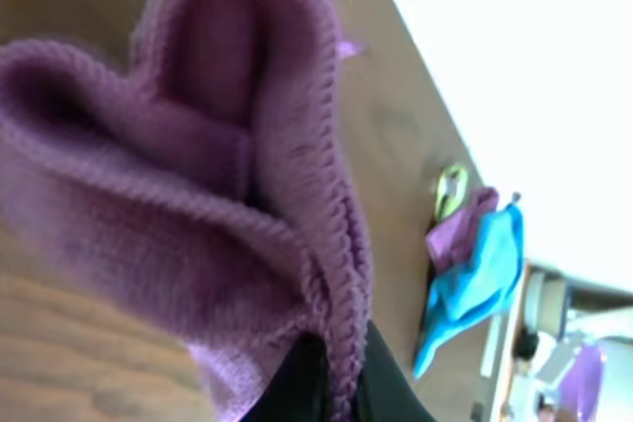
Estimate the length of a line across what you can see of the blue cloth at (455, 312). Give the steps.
Physical size ≈ 22.8 cm
Endpoints: (415, 364), (522, 229)
Apparent size = √((522 - 415)² + (364 - 229)²) = 172 px
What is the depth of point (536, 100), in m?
0.508
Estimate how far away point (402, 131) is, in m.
0.420
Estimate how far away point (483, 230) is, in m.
0.502
